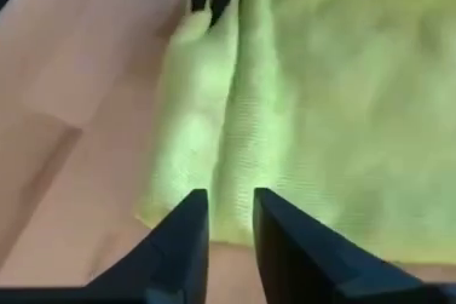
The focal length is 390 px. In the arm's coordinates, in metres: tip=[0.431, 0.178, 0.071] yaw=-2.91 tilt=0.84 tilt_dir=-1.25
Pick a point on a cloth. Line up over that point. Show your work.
Cloth: pixel (333, 95)
Going straight down, the gripper lands at: (233, 256)
Offset right in the image ≈ 0.056 m
Offset up in the image ≈ 0.081 m
Image right, in the arm's axes = (cos(yaw), sin(yaw)) = (cos(-2.91), sin(-2.91)) = (-0.973, -0.230)
Image up, in the arm's axes = (-sin(yaw), cos(yaw)) = (0.230, -0.973)
Move = offset right × image right + offset up × image up = 0.056 × (-0.973, -0.230) + 0.081 × (0.230, -0.973) = (-0.036, -0.092) m
Goal = tip + move = (0.431, 0.178) + (-0.036, -0.092) = (0.395, 0.086) m
Distance to move = √((-0.036)² + (-0.092)²) = 0.099 m
Lined up before moving (within 0.02 m)? 0.099 ≥ 0.02, so no
